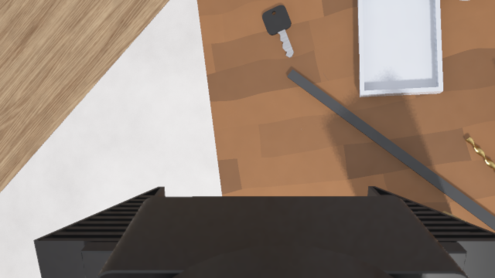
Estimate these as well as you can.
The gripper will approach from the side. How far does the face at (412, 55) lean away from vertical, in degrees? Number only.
90
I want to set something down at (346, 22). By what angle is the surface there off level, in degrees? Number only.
0
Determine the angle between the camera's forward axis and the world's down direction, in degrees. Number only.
15
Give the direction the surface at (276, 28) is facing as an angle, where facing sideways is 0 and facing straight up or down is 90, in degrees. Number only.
89
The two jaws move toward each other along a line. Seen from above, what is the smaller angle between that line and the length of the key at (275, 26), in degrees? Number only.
70
